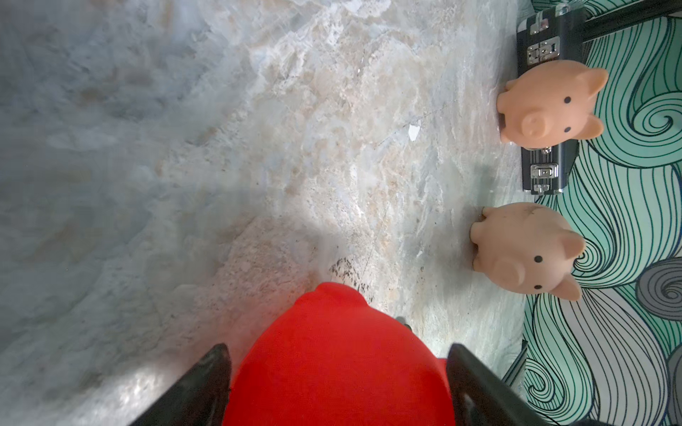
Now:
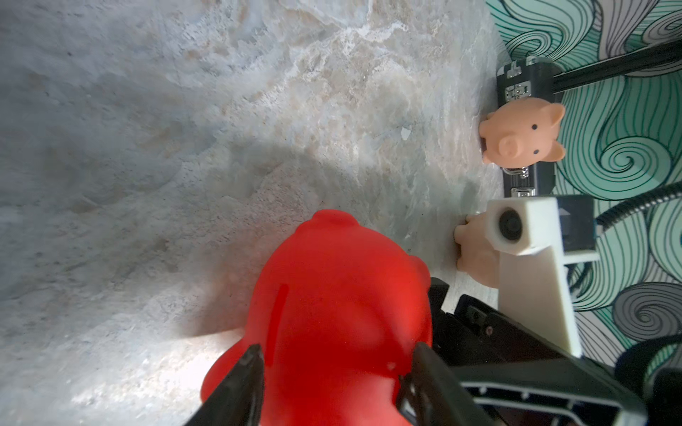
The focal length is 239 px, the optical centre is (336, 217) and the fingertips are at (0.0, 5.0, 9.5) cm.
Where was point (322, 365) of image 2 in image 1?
out of view
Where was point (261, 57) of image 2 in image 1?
[206, 75]
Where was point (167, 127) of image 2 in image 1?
[67, 219]
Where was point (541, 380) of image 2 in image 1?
out of view
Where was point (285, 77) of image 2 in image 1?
[247, 97]
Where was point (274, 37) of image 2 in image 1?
[223, 39]
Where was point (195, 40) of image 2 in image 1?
[90, 71]
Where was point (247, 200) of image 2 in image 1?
[211, 280]
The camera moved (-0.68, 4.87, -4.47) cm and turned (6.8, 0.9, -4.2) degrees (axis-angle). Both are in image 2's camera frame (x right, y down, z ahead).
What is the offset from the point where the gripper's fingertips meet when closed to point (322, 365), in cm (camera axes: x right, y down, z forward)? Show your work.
In image 1: out of view, so can't triangulate
Estimated depth ≈ 9.2 cm
Right of the camera ≈ -0.5 cm
Down from the camera ≈ 5.3 cm
From the fingertips = (right, down, depth) - fingertips = (-0.5, 5.3, 9.2) - (0.0, 5.0, 9.5) = (-0.5, 0.3, -0.3) cm
Would closing now pinch that exact spot? yes
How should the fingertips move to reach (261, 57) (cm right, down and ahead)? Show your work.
In image 1: (206, 75)
Lens distortion: small, but non-square pixels can throw off triangulation
Estimated depth ≈ 16.1 cm
Right of the camera ≈ -5.0 cm
Down from the camera ≈ -10.1 cm
From the fingertips = (right, down, depth) - fingertips = (-5.0, -10.1, 16.1) - (0.0, 5.0, 9.5) = (-5.0, -15.1, 6.6) cm
Would closing now pinch that exact spot? no
